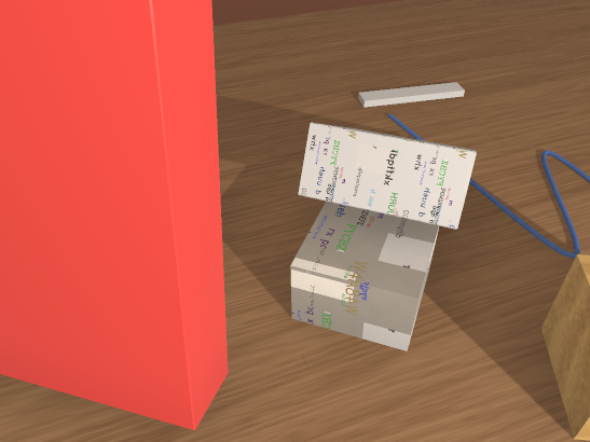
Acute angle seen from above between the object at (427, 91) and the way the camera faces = 79 degrees
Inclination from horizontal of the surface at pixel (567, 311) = 90 degrees
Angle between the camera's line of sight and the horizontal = 39 degrees
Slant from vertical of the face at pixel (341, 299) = 0 degrees
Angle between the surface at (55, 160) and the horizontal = 79 degrees
